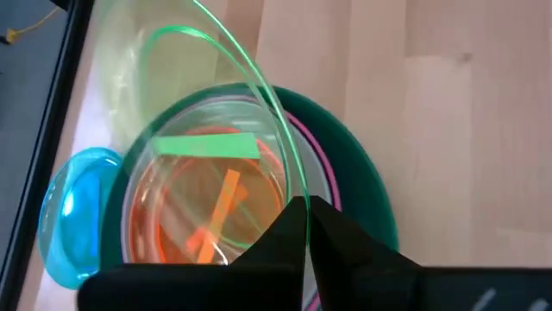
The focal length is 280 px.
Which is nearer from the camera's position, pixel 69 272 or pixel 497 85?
pixel 497 85

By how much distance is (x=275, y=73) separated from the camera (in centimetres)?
28.1

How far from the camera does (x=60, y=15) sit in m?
0.427

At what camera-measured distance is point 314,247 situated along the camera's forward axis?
0.291 ft

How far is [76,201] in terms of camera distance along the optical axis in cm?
33.9

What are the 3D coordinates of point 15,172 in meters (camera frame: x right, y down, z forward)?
(-0.377, 0.020, 0.395)

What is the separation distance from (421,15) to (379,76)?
0.064 metres

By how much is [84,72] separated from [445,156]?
0.462 meters

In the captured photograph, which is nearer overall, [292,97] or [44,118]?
[292,97]

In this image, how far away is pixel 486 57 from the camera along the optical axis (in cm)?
21.5

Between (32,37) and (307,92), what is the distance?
47.4 centimetres

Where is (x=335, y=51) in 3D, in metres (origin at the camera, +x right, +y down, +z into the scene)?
(0.054, -0.101, 0.262)

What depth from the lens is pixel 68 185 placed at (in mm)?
347

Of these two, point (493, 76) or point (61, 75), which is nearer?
point (493, 76)

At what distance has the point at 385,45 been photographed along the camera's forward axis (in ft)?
0.809

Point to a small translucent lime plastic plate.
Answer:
(216,103)

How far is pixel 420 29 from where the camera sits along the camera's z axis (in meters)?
0.238

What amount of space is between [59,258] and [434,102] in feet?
1.393
